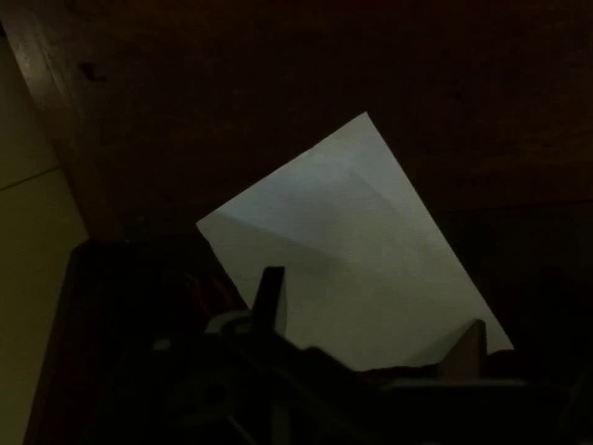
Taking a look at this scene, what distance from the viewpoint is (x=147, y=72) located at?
50.5 cm

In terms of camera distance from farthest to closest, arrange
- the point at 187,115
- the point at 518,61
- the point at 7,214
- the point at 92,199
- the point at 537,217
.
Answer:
the point at 7,214, the point at 92,199, the point at 187,115, the point at 537,217, the point at 518,61

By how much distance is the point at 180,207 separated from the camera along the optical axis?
568 mm

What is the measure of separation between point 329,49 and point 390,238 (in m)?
0.201

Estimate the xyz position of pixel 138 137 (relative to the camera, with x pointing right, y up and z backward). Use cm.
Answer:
(-18.6, 10.0, -54.7)

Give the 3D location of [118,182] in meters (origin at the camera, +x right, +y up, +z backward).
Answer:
(-0.223, 0.050, -0.588)

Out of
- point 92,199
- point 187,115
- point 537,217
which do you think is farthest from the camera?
point 92,199

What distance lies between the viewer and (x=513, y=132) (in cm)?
39.7

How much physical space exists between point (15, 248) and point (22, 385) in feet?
1.016

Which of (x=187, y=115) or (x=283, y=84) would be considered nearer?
(x=283, y=84)

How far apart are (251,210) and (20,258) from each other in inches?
31.93

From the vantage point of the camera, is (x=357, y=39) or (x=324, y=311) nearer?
(x=357, y=39)

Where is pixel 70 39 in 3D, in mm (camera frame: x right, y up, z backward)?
(-251, 205, -524)

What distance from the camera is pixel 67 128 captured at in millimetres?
582

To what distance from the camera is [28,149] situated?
1.128m

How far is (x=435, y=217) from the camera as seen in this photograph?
46.0 cm

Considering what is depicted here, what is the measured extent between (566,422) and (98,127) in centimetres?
58.6

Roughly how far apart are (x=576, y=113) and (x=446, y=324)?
256 millimetres

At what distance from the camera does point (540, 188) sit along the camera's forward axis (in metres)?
0.410

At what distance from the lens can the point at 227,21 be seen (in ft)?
1.473

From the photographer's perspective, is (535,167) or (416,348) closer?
(535,167)

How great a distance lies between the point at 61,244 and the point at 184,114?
33.20 inches

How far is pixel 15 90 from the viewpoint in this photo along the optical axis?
1097 mm
